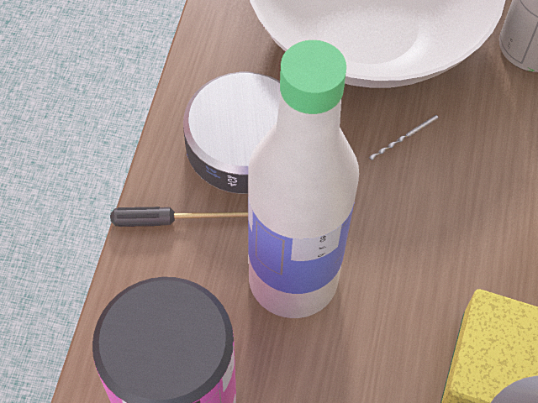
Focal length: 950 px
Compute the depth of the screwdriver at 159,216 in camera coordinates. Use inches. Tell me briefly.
I'd estimate 25.2 inches.

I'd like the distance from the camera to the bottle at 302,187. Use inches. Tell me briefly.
Roughly 19.0 inches.

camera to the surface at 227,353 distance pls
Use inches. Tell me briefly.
19.4 inches.

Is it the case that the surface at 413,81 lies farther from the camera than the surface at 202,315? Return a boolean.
true

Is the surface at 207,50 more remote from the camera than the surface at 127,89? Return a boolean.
false

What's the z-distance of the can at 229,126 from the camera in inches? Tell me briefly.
It's 25.5 inches away.

